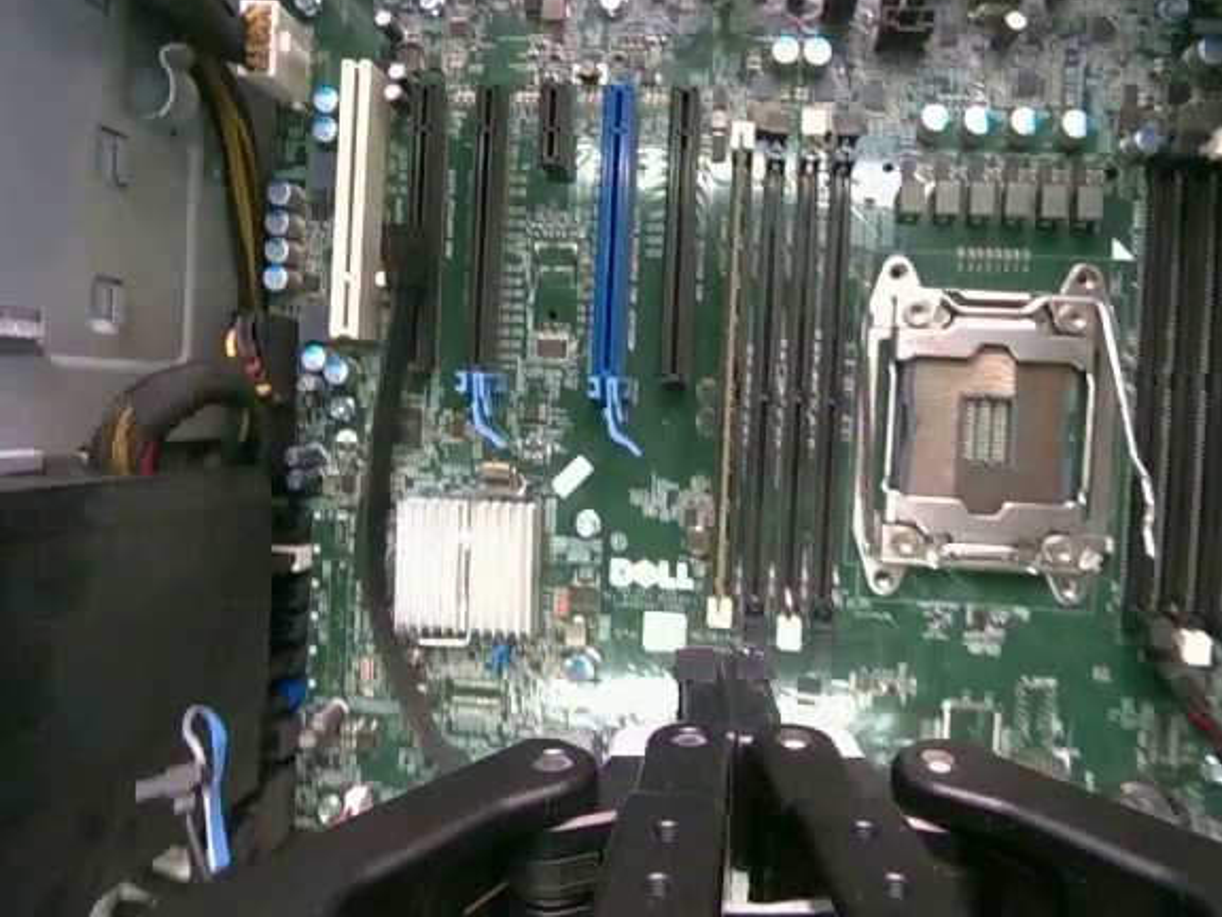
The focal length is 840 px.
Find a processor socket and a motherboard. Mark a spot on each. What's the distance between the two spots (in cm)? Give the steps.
Processor socket: at (987, 398), depth ≈ 25.5 cm
Motherboard: at (856, 344), depth ≈ 25.9 cm
Offset across the image ≈ 4.3 cm
Depth offset = 25.9 − 25.5 = 0.4 cm
Distance = √(offset across the image² + depth offset²) = √(4.3² + 0.4²) = 4.3 cm
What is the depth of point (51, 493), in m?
0.17
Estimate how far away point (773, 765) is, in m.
0.10
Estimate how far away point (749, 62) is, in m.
0.26
